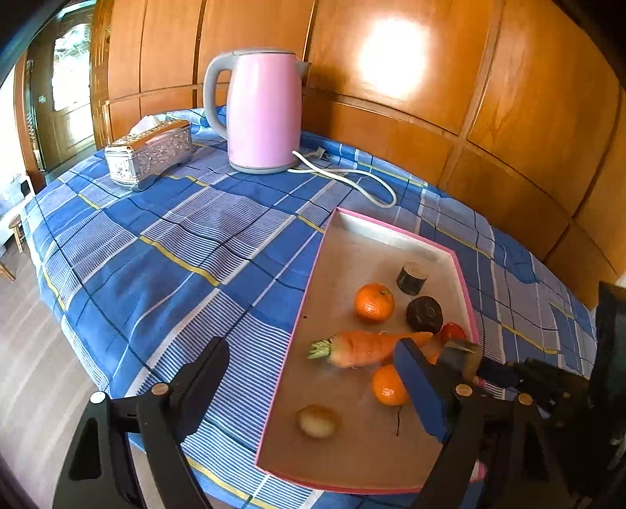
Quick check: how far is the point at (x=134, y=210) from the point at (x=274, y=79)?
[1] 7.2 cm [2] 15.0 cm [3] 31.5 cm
[3] 31.5 cm
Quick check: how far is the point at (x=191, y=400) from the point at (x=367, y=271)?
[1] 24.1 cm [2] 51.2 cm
[1] 24.1 cm
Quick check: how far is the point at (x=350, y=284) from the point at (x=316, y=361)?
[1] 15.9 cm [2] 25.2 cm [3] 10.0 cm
[3] 10.0 cm
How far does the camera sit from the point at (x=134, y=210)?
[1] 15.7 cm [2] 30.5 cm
[2] 30.5 cm
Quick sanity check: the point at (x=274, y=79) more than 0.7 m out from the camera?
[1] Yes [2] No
[2] No
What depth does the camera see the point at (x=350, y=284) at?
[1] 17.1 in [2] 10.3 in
[2] 10.3 in
